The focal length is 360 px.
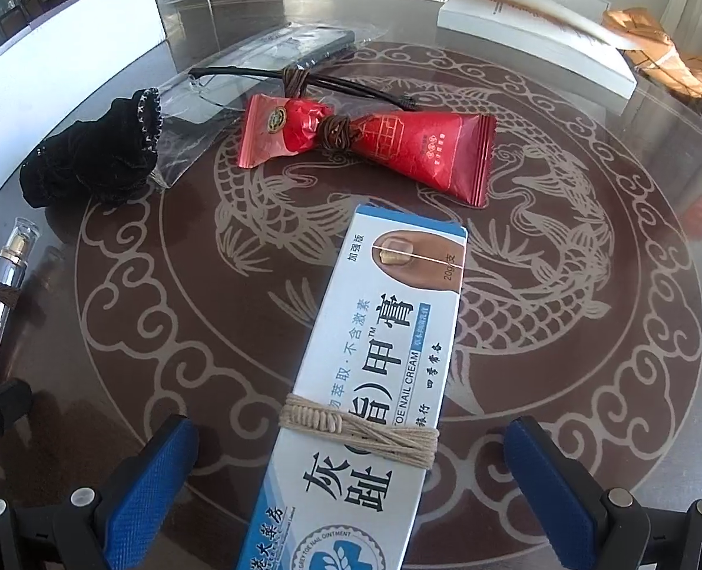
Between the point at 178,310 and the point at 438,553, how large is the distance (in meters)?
0.140

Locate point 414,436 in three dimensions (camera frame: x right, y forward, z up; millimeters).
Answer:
(18, 93, -42)

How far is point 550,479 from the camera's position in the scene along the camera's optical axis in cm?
7.7

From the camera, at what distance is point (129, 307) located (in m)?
0.144

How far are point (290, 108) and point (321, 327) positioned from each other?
12.3 cm

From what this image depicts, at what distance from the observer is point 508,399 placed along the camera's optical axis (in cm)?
12.3

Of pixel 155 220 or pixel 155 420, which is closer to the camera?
pixel 155 420

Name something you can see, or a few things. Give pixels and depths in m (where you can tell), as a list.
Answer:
- table [579,205]: 0.175 m
- clear plastic bag [190,122]
- thin black cord [314,81]

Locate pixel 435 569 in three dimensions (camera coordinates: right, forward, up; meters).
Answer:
(0.029, 0.093, -0.096)

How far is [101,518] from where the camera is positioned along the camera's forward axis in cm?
5.4

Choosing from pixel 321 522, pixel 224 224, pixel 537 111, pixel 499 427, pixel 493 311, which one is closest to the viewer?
pixel 321 522

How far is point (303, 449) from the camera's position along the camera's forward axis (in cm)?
9.2

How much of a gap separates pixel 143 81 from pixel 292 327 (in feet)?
1.024

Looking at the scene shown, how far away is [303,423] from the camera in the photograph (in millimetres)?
94

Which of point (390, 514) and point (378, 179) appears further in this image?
point (378, 179)

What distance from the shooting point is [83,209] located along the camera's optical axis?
0.179 metres

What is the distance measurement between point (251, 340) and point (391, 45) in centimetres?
28.4

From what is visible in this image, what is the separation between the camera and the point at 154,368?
5.12 inches
